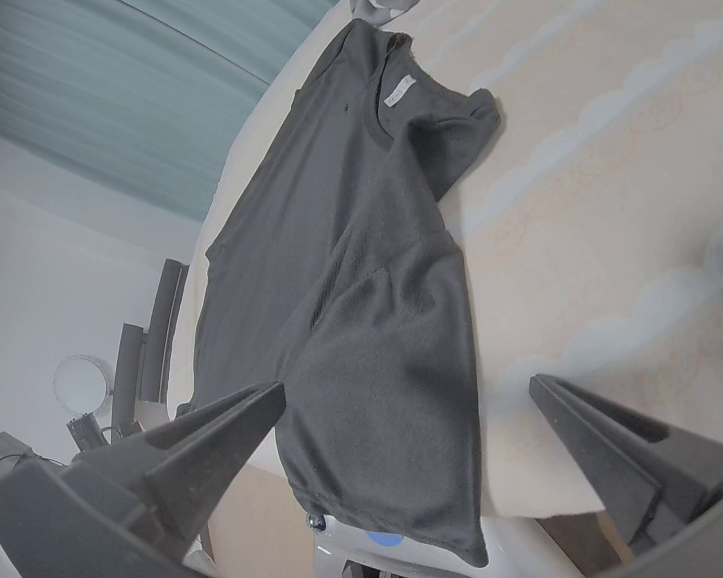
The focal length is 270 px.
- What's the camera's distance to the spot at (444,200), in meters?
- about 0.134 m
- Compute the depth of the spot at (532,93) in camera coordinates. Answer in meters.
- about 0.100 m
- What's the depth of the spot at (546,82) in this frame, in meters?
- about 0.093 m
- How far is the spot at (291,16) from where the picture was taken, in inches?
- about 36.4 in
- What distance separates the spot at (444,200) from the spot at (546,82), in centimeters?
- about 8.7 cm
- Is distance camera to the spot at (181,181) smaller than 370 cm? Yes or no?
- yes
